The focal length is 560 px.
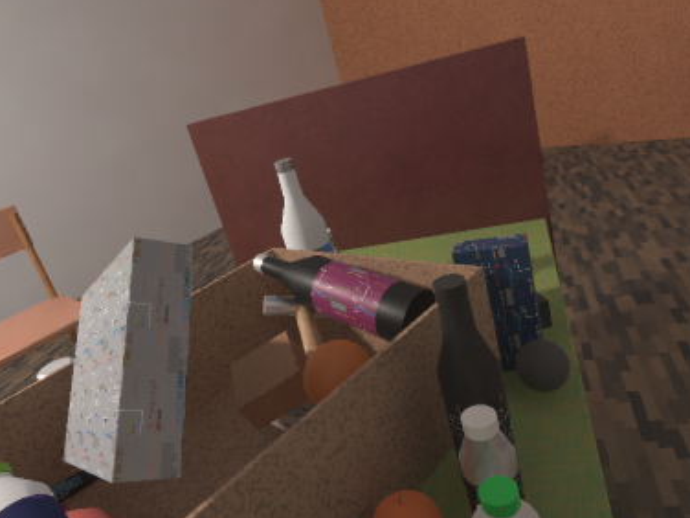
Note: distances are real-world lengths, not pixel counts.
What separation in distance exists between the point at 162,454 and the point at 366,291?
318mm

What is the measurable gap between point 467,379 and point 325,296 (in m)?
0.261

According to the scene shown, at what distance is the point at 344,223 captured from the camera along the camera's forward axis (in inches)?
51.59

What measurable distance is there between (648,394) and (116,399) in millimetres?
1502

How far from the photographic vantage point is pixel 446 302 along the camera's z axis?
0.497 metres

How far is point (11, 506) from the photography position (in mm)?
485

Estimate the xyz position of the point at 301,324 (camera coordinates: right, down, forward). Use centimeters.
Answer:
(-5.9, 9.0, 76.6)

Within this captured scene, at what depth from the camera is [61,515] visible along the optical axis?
1.626 ft

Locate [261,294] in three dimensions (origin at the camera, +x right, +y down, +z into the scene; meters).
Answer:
(-0.137, 0.060, 0.921)

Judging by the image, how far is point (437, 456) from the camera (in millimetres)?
618

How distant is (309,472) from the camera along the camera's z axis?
18.94 inches

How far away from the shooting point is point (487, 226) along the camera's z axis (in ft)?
4.037

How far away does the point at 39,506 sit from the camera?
491 mm

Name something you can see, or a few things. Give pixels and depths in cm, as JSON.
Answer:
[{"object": "box", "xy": [133, 366], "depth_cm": 44.8}, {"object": "ball", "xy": [542, 366], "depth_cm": 65.2}]
